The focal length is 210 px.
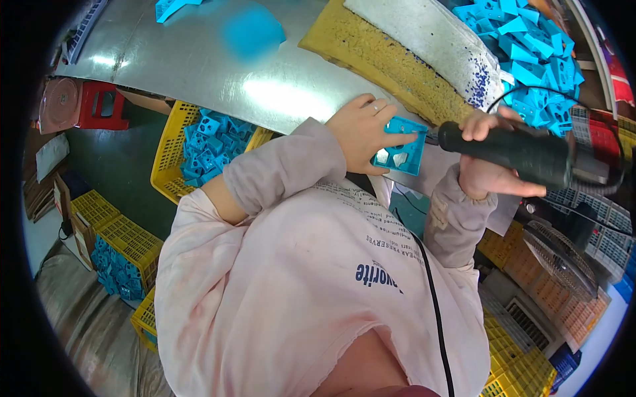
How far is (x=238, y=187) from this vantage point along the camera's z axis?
25.4cm

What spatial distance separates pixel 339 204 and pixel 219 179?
0.590 ft

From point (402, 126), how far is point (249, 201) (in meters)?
0.262

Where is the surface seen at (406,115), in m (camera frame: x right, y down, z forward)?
(0.151, -0.143, 0.308)

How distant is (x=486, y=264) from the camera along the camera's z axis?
1.291 m

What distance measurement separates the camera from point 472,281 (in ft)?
0.848

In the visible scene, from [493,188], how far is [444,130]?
0.099 metres

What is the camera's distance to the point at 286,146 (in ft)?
0.847

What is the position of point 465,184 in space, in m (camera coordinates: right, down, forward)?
(0.189, -0.017, 0.211)

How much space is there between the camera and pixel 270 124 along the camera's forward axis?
0.314 meters

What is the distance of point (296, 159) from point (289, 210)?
65mm

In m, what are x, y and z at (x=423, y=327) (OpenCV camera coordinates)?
(0.103, 0.131, 0.155)

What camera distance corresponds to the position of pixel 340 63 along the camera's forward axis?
27.6 centimetres

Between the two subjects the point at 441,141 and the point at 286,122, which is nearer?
the point at 441,141

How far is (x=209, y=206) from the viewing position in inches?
9.67

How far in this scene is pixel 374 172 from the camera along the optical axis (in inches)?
12.44

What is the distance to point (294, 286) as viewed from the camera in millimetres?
153

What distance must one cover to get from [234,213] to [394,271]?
21.5cm

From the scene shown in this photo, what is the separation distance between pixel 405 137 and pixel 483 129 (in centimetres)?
13.3

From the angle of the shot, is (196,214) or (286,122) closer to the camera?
(196,214)
